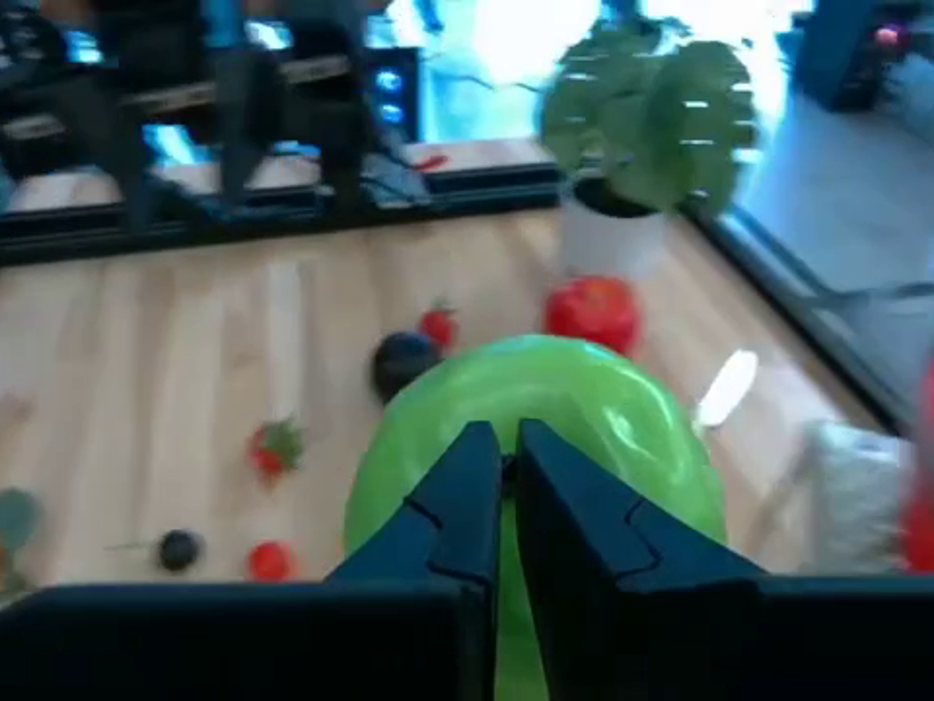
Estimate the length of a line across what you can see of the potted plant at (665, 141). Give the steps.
Real span ≈ 14.7 cm
Endpoints: (557, 159), (755, 128)
Span in pixels = √((755 − 557)² + (159 − 128)²) = 200 px
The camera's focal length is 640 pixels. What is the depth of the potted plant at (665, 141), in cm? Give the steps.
Depth = focal length × real span ÷ span in pixels = 640 × 14.7 ÷ 200 = 47.0 cm
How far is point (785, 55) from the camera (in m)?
3.415
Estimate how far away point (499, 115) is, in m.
2.810
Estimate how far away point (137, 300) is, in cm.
57.4
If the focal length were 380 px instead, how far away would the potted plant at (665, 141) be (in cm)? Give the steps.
Depth = focal length × real span ÷ span in pixels = 380 × 14.7 ÷ 200 = 27.9 cm
